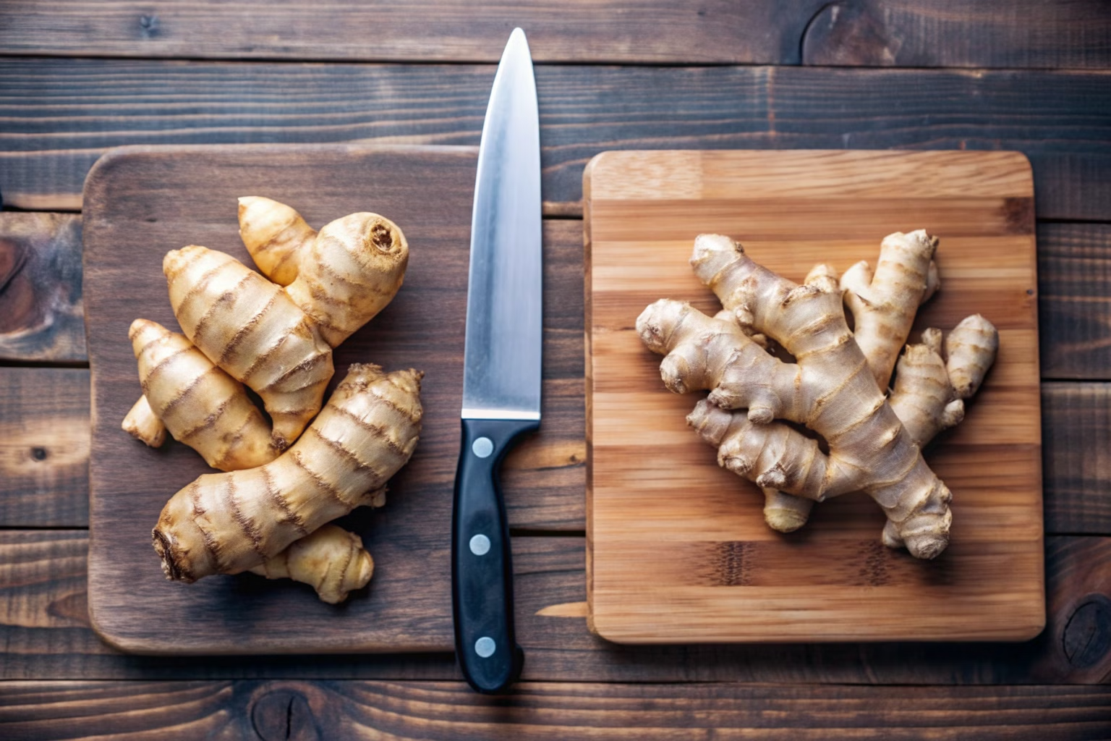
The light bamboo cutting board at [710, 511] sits 522 mm from the camera.
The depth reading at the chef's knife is 523 mm.
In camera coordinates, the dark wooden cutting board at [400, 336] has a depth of 528 mm.
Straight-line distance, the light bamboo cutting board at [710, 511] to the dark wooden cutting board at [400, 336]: 172 mm.
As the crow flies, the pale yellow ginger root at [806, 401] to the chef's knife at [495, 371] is 146 mm.
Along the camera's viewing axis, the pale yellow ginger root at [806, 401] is 492 mm out.
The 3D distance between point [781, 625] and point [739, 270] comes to 171 mm.
